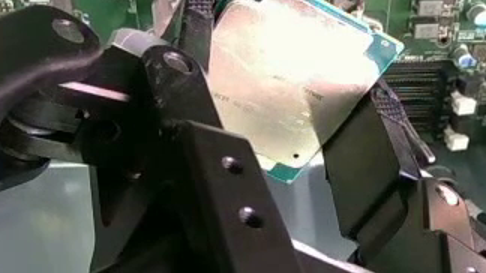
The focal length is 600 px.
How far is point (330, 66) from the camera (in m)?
0.144
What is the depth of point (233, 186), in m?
0.084
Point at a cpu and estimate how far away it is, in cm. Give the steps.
Location: (296, 71)
Edge pixels: (211, 40), (347, 115)
Span in pixels = sqrt((347 - 211)^2 + (115 - 40)^2) = 155 px
Actual span ≈ 4.0 cm
Depth = focal length * actual span / span in pixels = 600 * 4.0 / 155 = 15.5 cm
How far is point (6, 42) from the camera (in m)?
0.095
